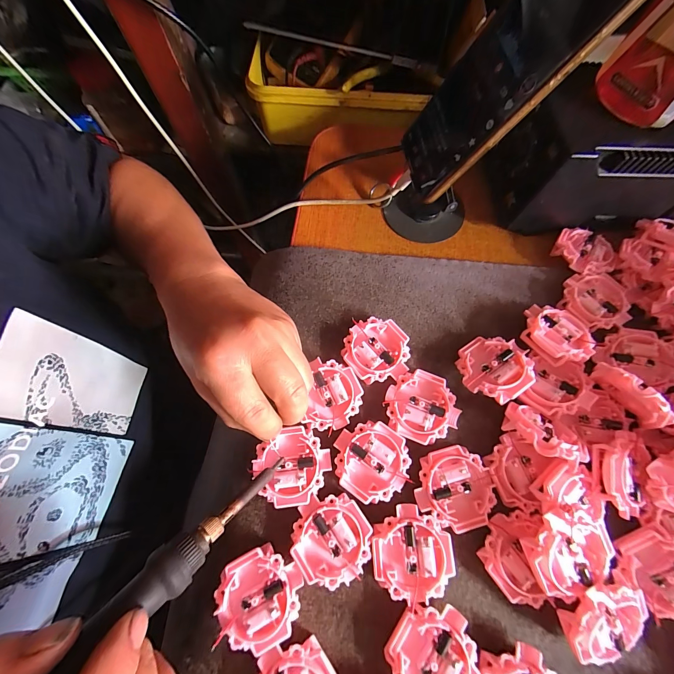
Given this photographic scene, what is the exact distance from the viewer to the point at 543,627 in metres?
0.201

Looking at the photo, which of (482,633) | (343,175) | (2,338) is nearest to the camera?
(2,338)

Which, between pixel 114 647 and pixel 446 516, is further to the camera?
pixel 446 516

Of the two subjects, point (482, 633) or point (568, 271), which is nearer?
point (482, 633)

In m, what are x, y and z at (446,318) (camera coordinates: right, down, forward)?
(0.097, -0.017, 0.272)

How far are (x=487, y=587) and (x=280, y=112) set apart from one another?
51.2 cm

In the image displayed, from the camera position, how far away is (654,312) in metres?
0.252

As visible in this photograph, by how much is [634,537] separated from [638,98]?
312mm

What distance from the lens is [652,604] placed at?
0.197m

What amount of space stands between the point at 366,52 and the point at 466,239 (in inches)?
10.24

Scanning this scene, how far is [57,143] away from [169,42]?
0.557 feet

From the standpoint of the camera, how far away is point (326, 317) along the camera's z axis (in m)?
0.269

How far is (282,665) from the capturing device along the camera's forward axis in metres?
0.184

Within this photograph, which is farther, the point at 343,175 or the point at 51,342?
the point at 343,175

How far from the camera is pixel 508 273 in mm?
288

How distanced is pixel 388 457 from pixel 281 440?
0.080 meters

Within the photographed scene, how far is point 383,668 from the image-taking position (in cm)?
19.6

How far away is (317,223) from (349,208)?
0.038m

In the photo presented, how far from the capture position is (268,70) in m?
0.399

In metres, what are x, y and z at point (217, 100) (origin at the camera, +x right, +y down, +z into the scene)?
(-0.158, -0.312, 0.402)

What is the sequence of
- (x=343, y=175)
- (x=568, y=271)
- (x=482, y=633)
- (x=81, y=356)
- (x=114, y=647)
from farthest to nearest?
(x=343, y=175) → (x=568, y=271) → (x=81, y=356) → (x=482, y=633) → (x=114, y=647)

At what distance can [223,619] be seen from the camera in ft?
0.635

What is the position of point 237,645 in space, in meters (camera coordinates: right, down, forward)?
(-0.061, 0.189, 0.186)
